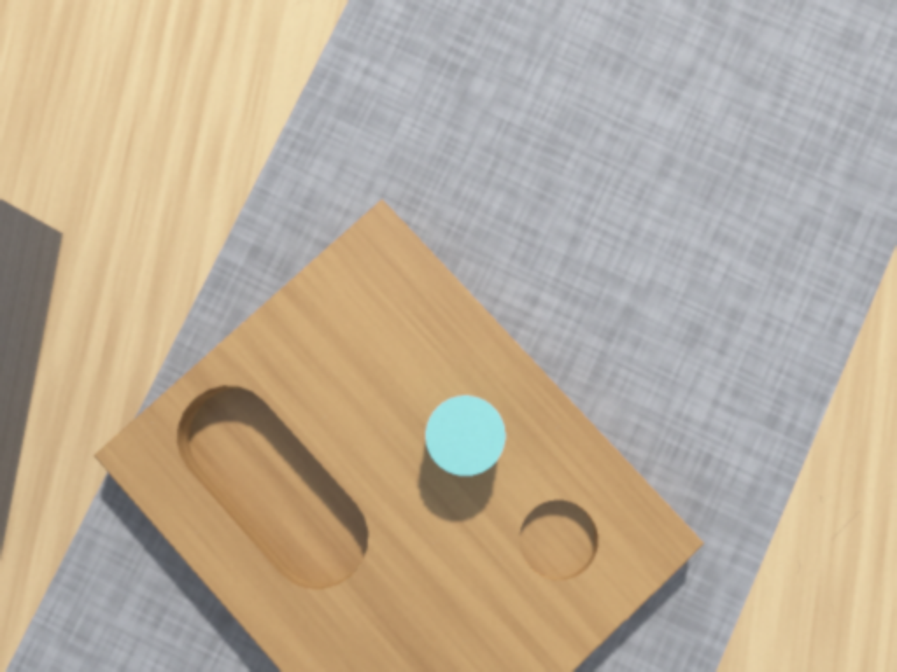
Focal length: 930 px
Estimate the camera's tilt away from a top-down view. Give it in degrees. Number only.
7
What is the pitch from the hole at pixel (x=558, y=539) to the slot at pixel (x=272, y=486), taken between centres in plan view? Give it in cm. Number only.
9
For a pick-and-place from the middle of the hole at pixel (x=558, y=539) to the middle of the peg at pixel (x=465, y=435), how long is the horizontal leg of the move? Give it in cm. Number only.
4
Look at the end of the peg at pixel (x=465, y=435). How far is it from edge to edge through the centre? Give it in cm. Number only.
2
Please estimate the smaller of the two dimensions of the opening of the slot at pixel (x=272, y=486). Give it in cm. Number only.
3
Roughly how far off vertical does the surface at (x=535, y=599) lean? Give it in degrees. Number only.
90
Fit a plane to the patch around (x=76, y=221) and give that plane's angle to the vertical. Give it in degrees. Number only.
90
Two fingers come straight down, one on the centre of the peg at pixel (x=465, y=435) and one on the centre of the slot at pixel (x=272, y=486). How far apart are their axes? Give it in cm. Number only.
6
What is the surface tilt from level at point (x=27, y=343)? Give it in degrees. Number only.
90
